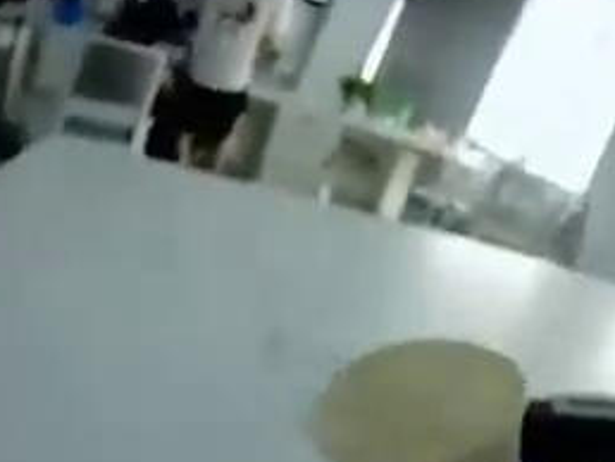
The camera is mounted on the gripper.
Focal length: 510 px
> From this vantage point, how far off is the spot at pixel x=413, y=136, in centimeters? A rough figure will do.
Somewhere near 350 centimeters.
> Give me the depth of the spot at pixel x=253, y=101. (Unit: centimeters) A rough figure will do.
314 centimeters or so.
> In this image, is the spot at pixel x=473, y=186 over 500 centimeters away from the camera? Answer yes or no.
no
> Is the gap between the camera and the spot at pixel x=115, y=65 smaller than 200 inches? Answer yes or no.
yes
